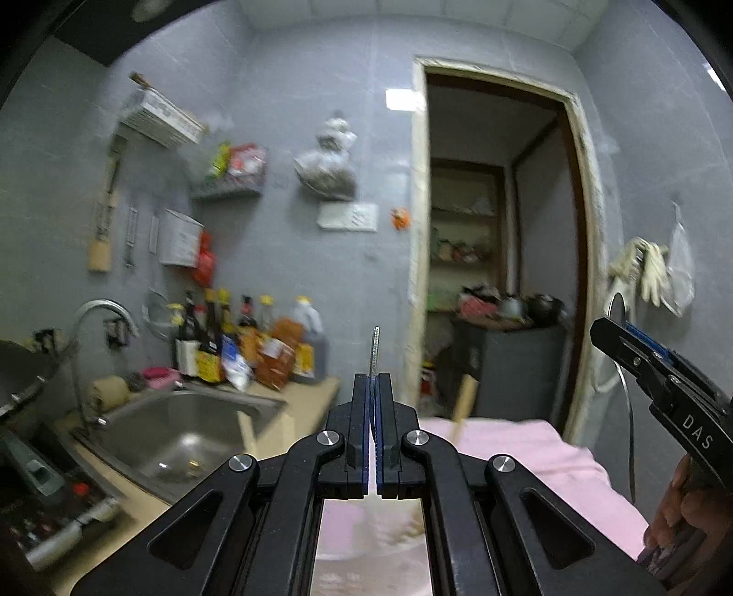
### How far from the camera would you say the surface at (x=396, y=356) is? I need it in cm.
Depth: 86.9 centimeters.

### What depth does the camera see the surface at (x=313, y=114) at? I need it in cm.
Looks like 82.3 centimeters.

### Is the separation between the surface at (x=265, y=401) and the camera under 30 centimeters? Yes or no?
no

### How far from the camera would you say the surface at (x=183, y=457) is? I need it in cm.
53.9 centimeters.

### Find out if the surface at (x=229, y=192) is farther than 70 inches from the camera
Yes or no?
no

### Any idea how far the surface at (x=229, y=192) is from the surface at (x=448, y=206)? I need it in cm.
About 179.5 centimeters, straight-line.

